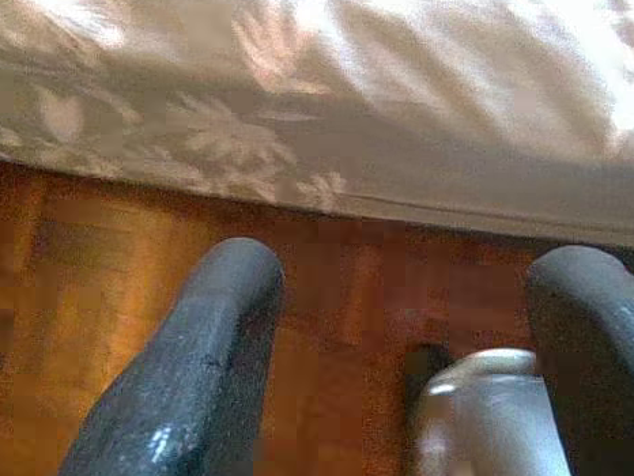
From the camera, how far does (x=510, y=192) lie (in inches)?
13.15

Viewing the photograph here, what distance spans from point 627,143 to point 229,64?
0.710ft

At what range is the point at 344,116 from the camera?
0.314m

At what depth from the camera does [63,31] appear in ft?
1.026

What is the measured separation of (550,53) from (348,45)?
0.332ft

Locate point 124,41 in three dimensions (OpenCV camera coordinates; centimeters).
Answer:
(-10.5, -10.8, 31.0)

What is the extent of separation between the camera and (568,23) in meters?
0.259

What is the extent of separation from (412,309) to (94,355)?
41.5cm

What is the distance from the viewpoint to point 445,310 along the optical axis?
0.681m

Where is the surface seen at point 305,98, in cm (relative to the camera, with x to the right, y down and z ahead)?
(-0.7, -7.8, 31.0)

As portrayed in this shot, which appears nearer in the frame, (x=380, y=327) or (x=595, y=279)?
(x=595, y=279)

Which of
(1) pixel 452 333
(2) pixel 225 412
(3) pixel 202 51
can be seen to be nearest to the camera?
(2) pixel 225 412

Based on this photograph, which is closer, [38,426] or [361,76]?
[361,76]

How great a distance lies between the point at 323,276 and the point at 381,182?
33.7 centimetres

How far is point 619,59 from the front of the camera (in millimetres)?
258

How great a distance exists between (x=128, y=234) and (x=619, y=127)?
621mm

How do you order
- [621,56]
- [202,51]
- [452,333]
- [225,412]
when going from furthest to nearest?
[452,333]
[202,51]
[621,56]
[225,412]

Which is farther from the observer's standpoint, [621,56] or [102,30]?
[102,30]

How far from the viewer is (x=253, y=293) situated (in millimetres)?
83

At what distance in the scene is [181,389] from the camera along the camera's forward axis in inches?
2.42

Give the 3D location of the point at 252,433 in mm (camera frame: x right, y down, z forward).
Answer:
(-9, 27, 78)

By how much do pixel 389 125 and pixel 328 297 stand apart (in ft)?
1.354

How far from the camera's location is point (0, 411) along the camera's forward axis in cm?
73.7
